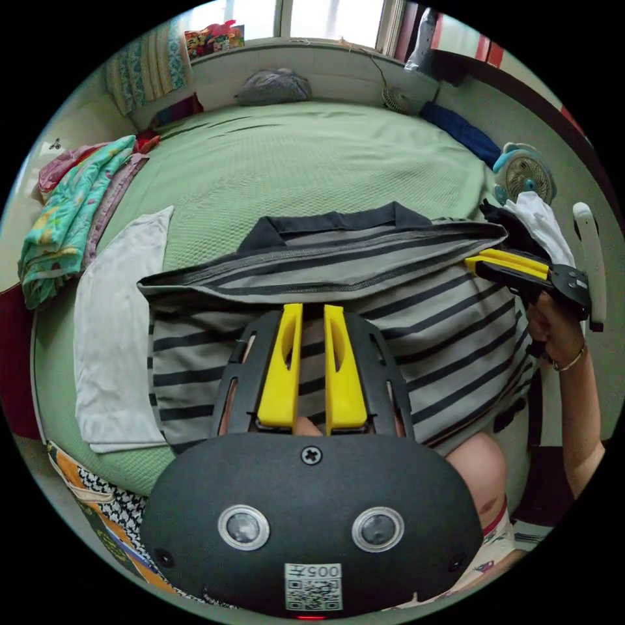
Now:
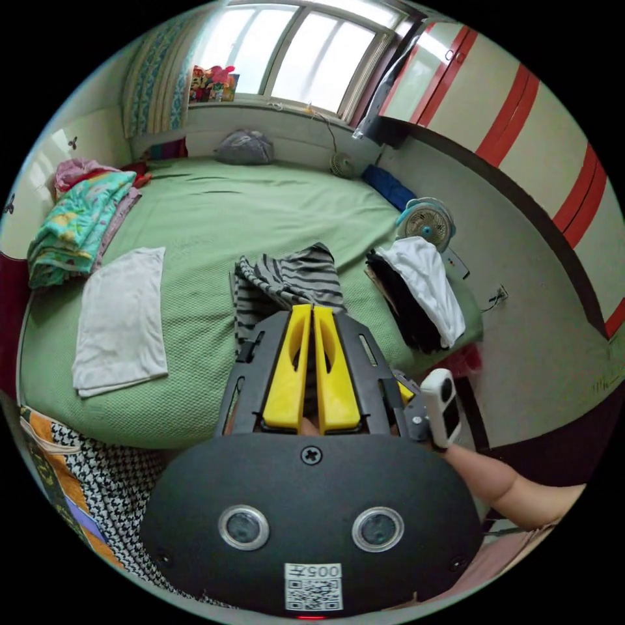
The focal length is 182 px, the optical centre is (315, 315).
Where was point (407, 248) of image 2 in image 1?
[540, 208]
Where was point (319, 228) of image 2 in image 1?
[408, 162]
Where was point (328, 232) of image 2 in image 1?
[422, 168]
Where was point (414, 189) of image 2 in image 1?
[487, 131]
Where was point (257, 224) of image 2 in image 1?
[318, 153]
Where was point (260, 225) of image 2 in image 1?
[323, 154]
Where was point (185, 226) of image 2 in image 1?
[203, 172]
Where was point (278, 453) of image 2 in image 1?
on the gripper
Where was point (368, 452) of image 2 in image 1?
on the gripper
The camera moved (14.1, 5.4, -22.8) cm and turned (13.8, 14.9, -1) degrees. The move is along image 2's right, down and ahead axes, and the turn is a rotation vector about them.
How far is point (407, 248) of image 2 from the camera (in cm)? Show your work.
Same point in image 1: (540, 208)
Lens distortion: too large to triangulate
Estimated depth ≈ 56.9 cm
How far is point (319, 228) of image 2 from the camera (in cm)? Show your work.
Same point in image 1: (408, 162)
Lens distortion: too large to triangulate
Estimated depth ≈ 73.7 cm
